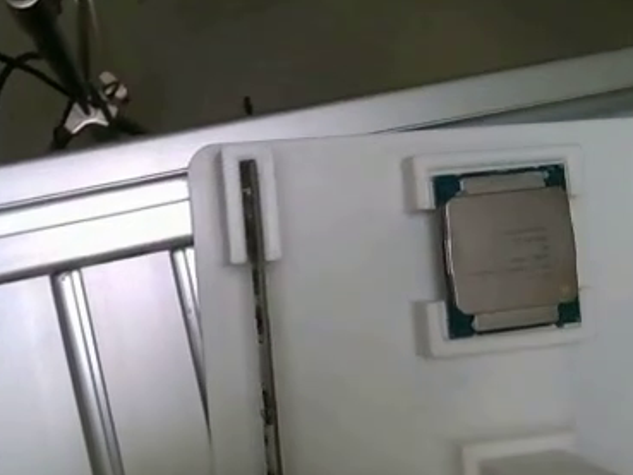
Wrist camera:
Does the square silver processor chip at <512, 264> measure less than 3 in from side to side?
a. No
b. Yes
b
